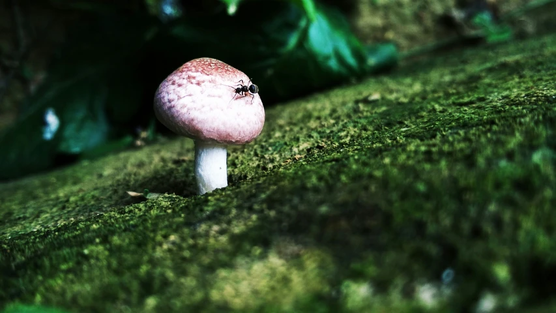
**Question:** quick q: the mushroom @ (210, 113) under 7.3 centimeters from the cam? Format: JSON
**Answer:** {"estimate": false}

